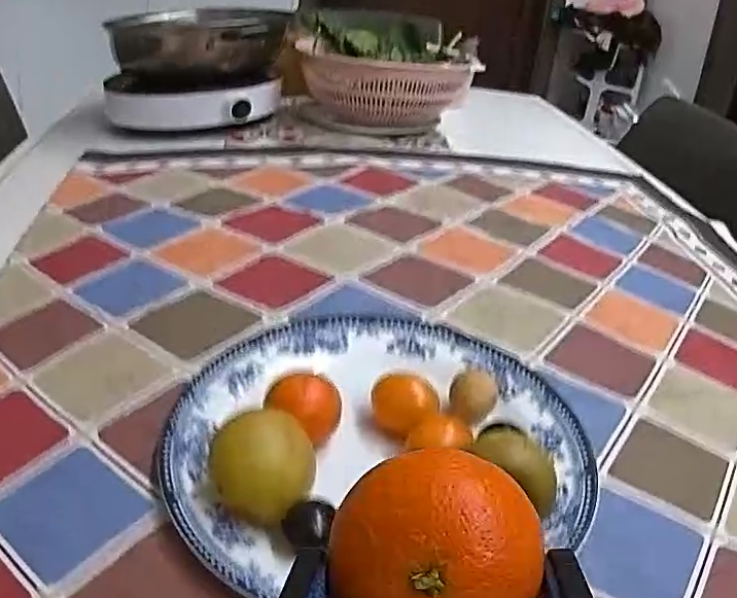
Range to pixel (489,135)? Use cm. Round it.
90 centimetres

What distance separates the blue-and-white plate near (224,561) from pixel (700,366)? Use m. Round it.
0.36 metres

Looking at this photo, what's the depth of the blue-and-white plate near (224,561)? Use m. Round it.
0.24 metres

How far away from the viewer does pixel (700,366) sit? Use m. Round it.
0.42 metres

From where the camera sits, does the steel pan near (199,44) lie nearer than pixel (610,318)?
no

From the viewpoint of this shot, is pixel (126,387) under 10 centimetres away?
no

